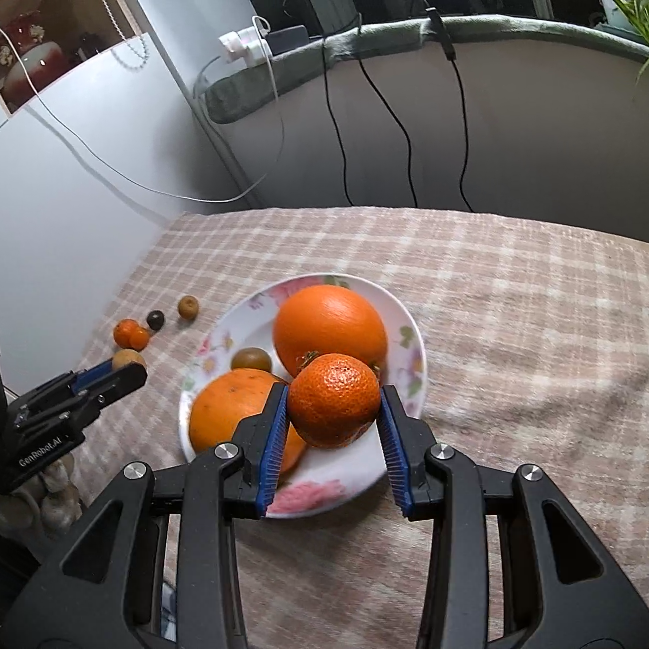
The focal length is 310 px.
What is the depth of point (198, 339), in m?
0.298
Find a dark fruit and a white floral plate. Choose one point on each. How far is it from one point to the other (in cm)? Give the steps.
Dark fruit: pixel (251, 357), depth ≈ 21.7 cm
White floral plate: pixel (326, 479), depth ≈ 15.4 cm
Gap across the image ≈ 8.2 cm
Depth gap = 21.7 - 15.4 = 6.3 cm
Distance = √(gap across the image² + depth gap²) = √(8.2² + 6.3²) = 10.3 cm
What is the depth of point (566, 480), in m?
0.119
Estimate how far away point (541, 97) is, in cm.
21.7
